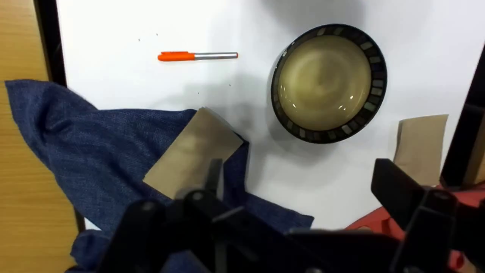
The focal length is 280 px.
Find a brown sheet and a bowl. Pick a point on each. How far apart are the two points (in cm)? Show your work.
Brown sheet: at (194, 151), depth ≈ 51.3 cm
Bowl: at (329, 83), depth ≈ 51.3 cm
Difference in the image plane ≈ 27.8 cm
Depth difference = 51.3 - 51.3 = 0.0 cm
Straight-line distance = √(difference in the image plane² + depth difference²) = √(27.8² + 0.0²) = 27.8 cm
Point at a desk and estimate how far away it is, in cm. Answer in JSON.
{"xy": [102, 27], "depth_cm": 46.2}
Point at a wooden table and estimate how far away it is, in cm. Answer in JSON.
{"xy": [26, 170], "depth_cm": 52.8}
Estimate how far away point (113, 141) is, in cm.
50.7
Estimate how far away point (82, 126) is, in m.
0.498
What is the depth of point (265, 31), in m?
0.485
